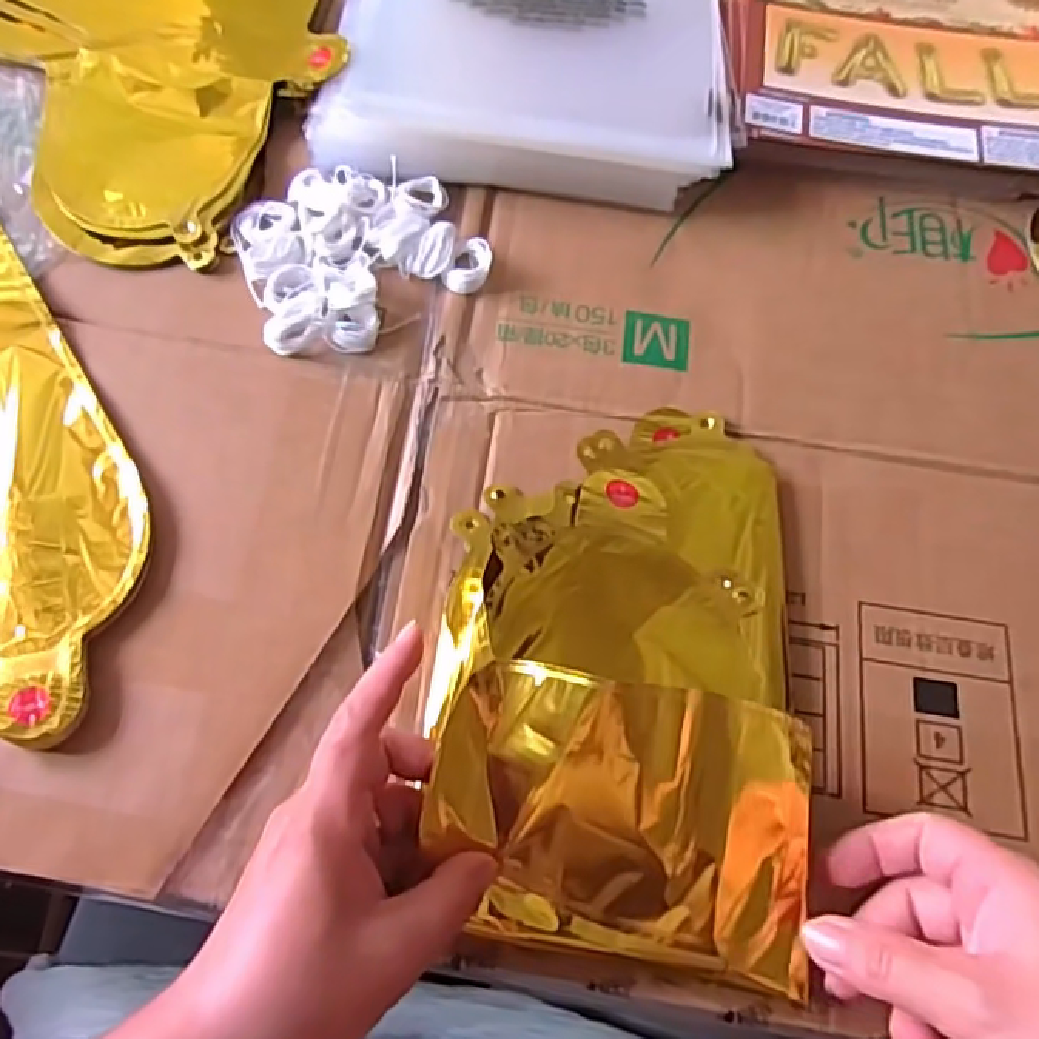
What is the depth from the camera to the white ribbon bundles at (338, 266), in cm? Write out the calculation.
Edges: (238, 261), (493, 261)
Physical size across the view ~ 13.4 cm
Size in pixels = 493 - 238 = 255 px
Focal length ~ 860 px
Depth = focal length * physical size / size in pixels = 860 * 13.4 / 255 = 45.2 cm
